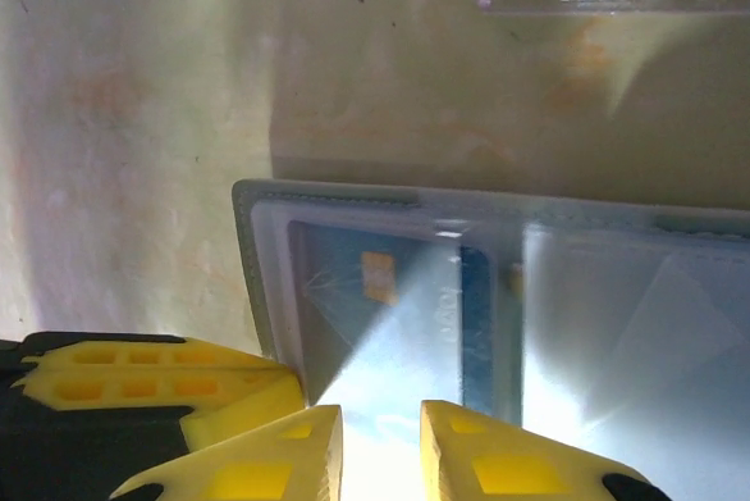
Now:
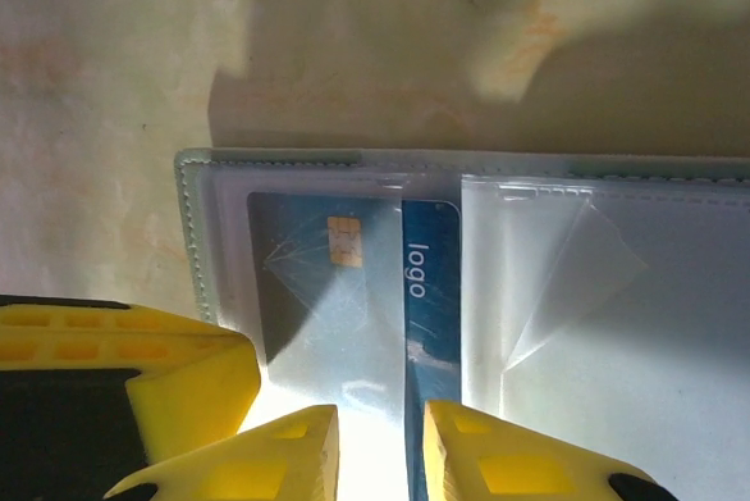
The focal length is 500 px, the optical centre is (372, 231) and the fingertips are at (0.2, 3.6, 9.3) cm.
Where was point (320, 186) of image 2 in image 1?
[361, 222]
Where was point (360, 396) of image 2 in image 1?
[393, 428]
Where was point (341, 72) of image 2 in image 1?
[382, 106]
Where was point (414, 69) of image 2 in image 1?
[454, 103]
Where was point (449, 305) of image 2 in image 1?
[483, 351]
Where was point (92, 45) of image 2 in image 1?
[151, 82]
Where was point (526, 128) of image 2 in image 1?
[574, 165]
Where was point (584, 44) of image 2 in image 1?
[633, 76]
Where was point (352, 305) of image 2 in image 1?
[386, 341]
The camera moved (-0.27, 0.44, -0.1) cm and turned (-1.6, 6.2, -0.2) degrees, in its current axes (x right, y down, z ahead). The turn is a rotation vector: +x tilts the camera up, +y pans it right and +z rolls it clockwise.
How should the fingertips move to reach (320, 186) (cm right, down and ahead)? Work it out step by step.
Match in image 1: (361, 222)
Lens distortion: small
Without the rotation = (361, 222) rotated by (1.6, -6.2, 0.2) degrees = (307, 208)
Shift in y = 208 − 186 = 22 px
Pixels from centre = 208 − 231 = -23 px
Depth = (focal length × move down − pixels from centre × move ahead) / shift = (500 × 0.44 − (-23) × (-0.1)) / 22 = (220 − 2.3) / 22 = 217.7 / 22 = 9.9 cm
Right of the camera = (x − centre x) × depth / focal length = (320 − 372) × 9.9 / 500 = -1.0 cm
Down from the camera = (y − centre y) × depth / focal length = (186 − 231) × 9.9 / 500 = -0.9 cm
Offset = (right, down, depth) − fingertips = (-1.0, -0.9, 9.9) − (0.2, 3.6, 9.3) = (-1.2, -4.5, 0.6) cm
Between the fingers? no
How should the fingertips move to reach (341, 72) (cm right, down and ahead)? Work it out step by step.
Match in image 1: (382, 106)
Lens distortion: small
Without the rotation = (382, 106) rotated by (1.6, -6.2, 0.2) degrees = (328, 90)
Shift in y = 90 − 72 = 18 px
Pixels from centre = 90 − 231 = -141 px
Depth = (focal length × move down − pixels from centre × move ahead) / shift = (500 × 0.44 − (-141) × (-0.1)) / 18 = (220 − 14.1) / 18 = 205.9 / 18 = 11.4 cm
Right of the camera = (x − centre x) × depth / focal length = (341 − 372) × 11.4 / 500 = -0.7 cm
Down from the camera = (y − centre y) × depth / focal length = (72 − 231) × 11.4 / 500 = -3.6 cm
Offset = (right, down, depth) − fingertips = (-0.7, -3.6, 11.4) − (0.2, 3.6, 9.3) = (-0.9, -7.2, 2.1) cm
Between the fingers? no
